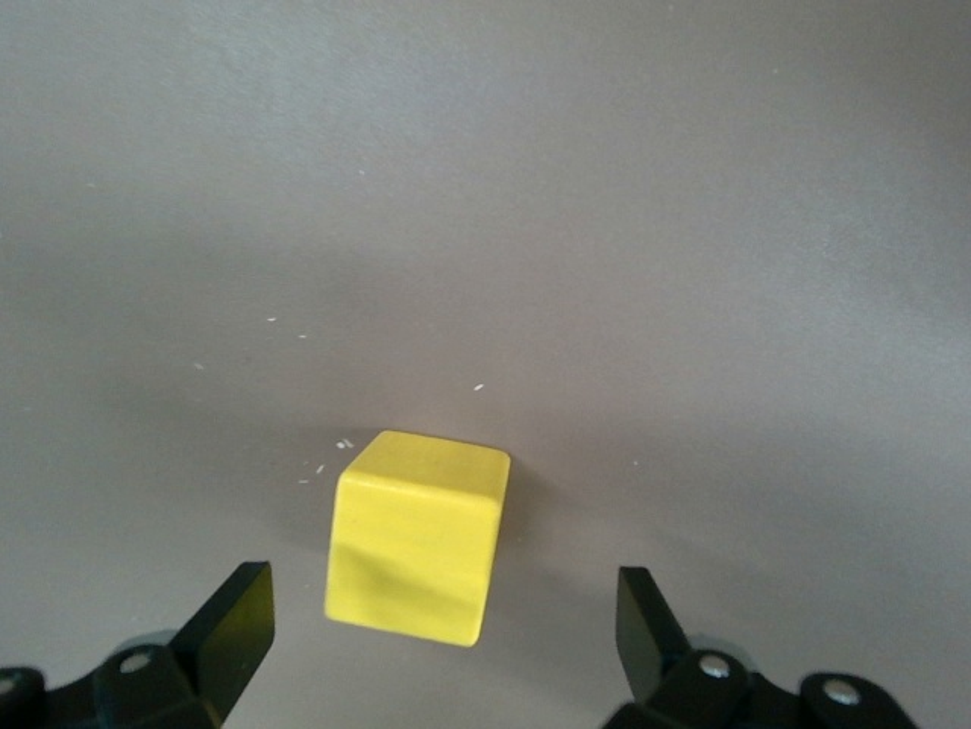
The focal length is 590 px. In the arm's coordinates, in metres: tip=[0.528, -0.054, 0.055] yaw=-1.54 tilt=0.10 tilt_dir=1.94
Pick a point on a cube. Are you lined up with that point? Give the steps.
Cube: pixel (417, 536)
Going straight down, the gripper lands at: (455, 565)
Error right in the image ≈ -0.011 m
Error up in the image ≈ 0.009 m
Image right, in the arm's axes = (cos(yaw), sin(yaw)) = (cos(-1.54), sin(-1.54)) = (0.031, -1.000)
Image up, in the arm's axes = (-sin(yaw), cos(yaw)) = (1.000, 0.031)
Move = error right · image right + error up · image up = -0.011 · (0.031, -1.000) + 0.009 · (1.000, 0.031) = (0.009, 0.011) m
Goal = tip + move = (0.528, -0.054) + (0.009, 0.011) = (0.537, -0.043) m
Distance to move = √(0.009² + 0.011²) = 0.014 m
Lined up (within 0.02 m)? 0.014 < 0.02, so yes
